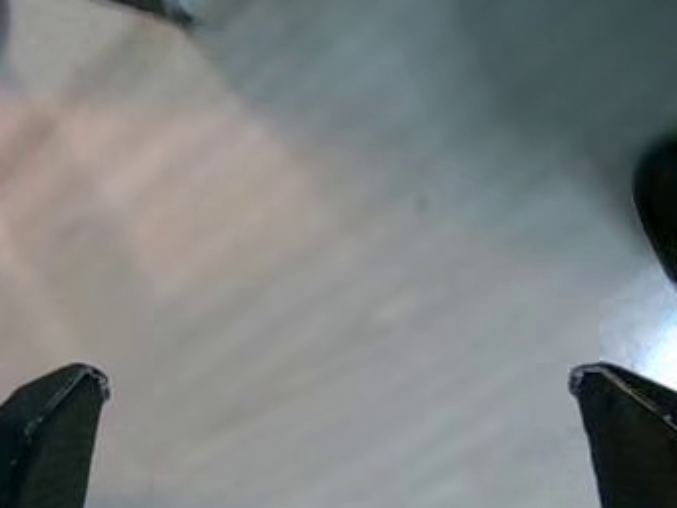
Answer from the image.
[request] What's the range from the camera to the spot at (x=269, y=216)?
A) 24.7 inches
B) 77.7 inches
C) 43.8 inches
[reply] A) 24.7 inches
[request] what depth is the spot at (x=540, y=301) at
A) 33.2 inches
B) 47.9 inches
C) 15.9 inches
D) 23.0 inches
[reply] D) 23.0 inches
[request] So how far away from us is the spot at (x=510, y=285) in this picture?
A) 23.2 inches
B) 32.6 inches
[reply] A) 23.2 inches
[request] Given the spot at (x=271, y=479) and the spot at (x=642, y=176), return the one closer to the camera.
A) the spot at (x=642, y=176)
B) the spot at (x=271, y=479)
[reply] A) the spot at (x=642, y=176)
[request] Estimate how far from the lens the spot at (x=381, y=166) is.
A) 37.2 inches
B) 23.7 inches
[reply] B) 23.7 inches
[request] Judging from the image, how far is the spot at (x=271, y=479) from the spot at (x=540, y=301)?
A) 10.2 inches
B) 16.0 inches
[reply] A) 10.2 inches
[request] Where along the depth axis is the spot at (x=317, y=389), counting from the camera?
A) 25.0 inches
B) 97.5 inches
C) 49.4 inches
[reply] A) 25.0 inches
